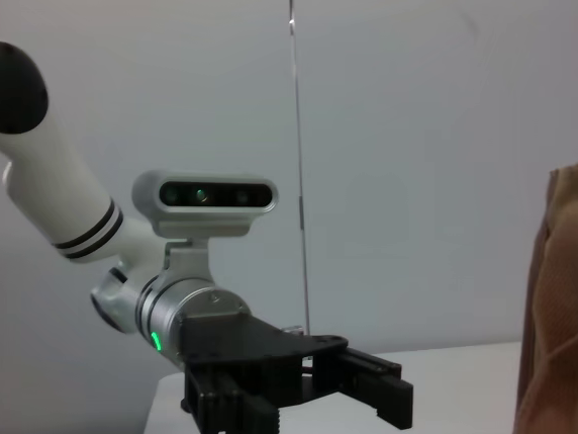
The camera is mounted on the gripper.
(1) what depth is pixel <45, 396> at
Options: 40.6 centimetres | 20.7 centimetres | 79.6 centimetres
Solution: 79.6 centimetres
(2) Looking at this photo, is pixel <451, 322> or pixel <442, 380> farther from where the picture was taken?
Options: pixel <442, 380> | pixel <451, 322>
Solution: pixel <451, 322>
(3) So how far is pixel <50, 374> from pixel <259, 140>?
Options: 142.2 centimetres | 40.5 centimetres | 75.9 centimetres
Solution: 40.5 centimetres
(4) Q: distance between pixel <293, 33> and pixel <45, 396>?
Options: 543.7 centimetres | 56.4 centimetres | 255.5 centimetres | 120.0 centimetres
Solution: 56.4 centimetres
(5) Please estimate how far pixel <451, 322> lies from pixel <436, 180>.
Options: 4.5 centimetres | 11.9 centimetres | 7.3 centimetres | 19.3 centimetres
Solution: 19.3 centimetres
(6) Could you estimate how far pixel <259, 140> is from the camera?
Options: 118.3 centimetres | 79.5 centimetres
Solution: 79.5 centimetres
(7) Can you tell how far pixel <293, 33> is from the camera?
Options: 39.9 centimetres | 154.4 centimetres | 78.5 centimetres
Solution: 78.5 centimetres
